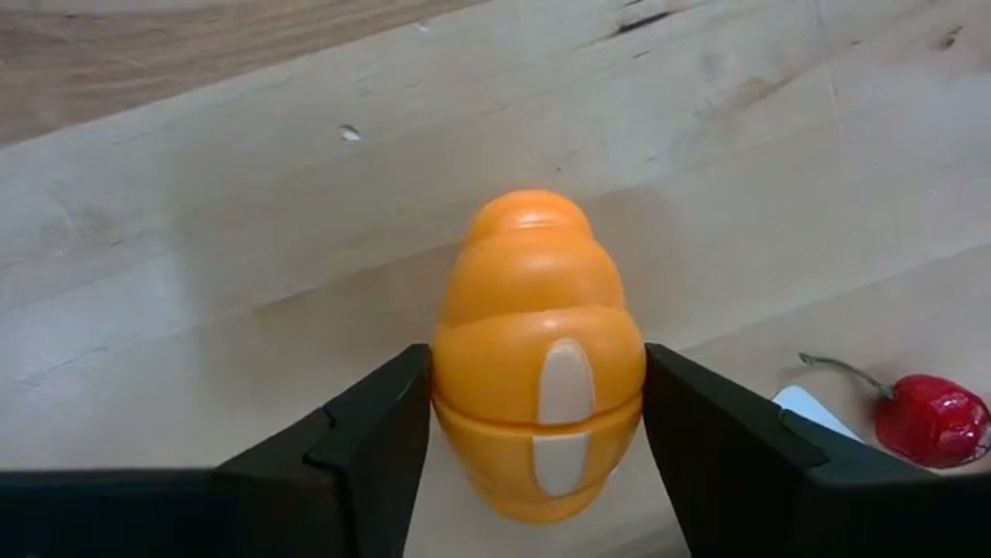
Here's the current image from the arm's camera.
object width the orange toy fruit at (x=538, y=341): 40 millimeters
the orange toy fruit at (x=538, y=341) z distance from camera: 87 millimeters
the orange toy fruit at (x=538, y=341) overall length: 66 millimeters
